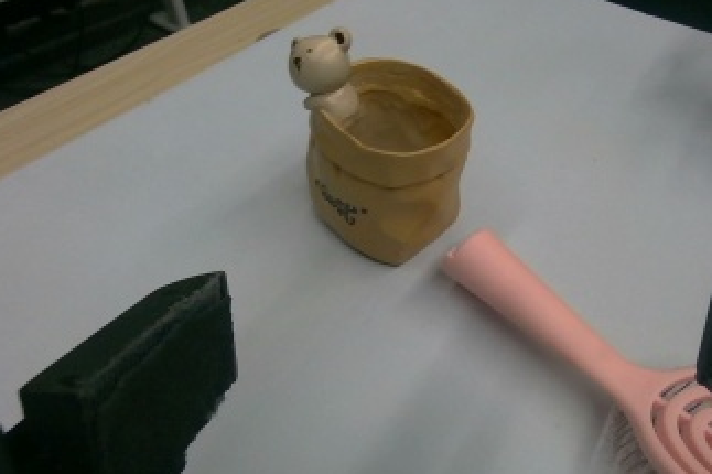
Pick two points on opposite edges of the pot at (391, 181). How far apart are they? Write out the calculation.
True size ≈ 10.2 cm
Edges: (376, 58), (410, 255)
Size in pixels = √((410 − 376)² + (255 − 58)²) = 200 px
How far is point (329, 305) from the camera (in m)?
0.242
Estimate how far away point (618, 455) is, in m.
0.208
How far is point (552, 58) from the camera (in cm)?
41.7
